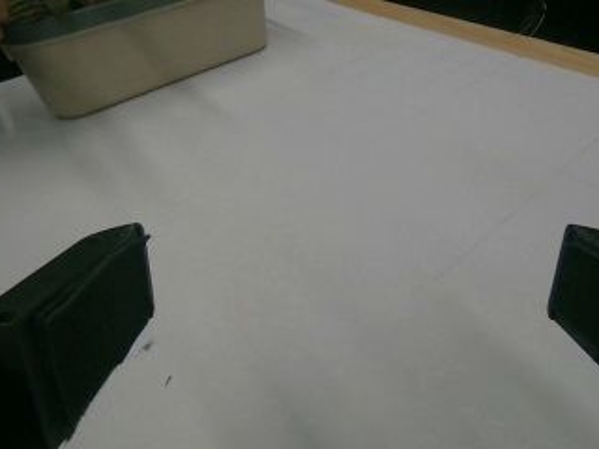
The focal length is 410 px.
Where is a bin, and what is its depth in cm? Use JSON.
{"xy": [133, 47], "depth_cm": 38.4}
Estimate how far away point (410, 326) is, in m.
0.204
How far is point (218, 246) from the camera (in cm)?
25.4
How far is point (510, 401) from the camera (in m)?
0.174
